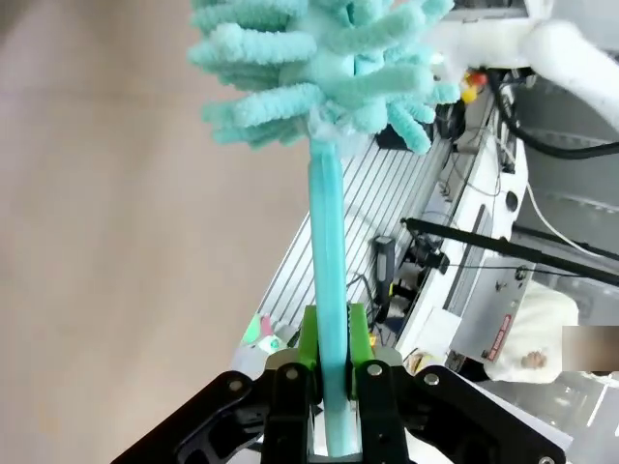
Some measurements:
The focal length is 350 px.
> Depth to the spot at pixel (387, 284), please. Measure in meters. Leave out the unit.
0.842
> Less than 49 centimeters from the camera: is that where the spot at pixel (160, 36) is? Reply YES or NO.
YES
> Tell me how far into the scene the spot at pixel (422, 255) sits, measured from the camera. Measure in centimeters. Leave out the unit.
87.8
